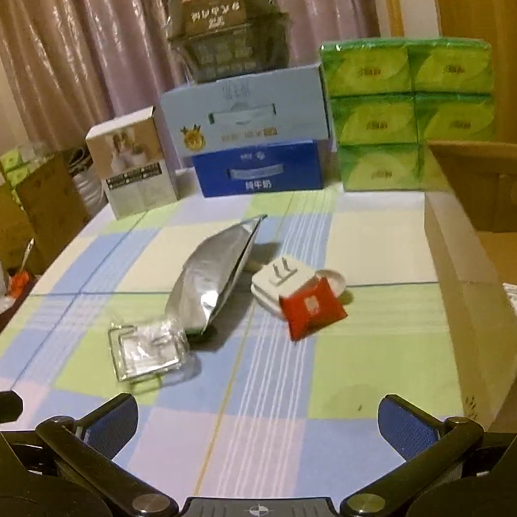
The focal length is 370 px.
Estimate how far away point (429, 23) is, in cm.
53.6
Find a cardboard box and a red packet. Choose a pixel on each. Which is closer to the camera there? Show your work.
Cardboard box: at (279, 105), depth ~ 51.1 cm
Red packet: at (309, 309), depth ~ 35.5 cm
Compare the depths: 35.5 < 51.1
Answer: red packet
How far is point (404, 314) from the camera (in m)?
0.354
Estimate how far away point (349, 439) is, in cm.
26.7
